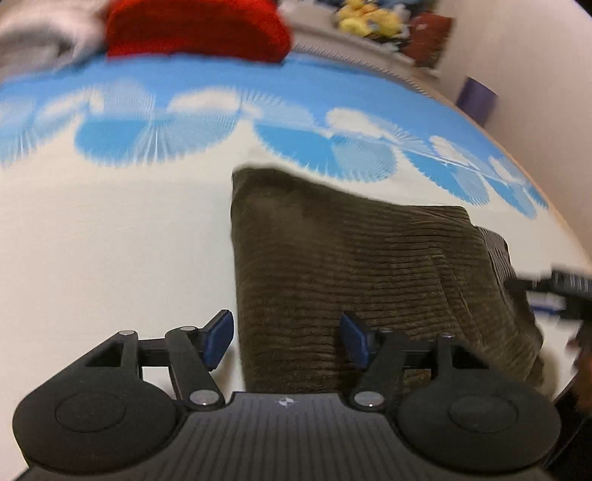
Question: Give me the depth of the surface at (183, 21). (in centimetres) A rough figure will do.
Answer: 54 centimetres or so.

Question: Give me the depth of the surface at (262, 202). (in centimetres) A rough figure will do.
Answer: 22 centimetres or so.

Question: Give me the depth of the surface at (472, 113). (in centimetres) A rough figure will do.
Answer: 114 centimetres or so.

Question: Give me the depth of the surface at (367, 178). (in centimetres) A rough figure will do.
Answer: 40 centimetres or so.

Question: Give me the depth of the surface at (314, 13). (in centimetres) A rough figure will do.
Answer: 108 centimetres or so.

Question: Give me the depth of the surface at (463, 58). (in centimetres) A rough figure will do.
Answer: 112 centimetres or so.

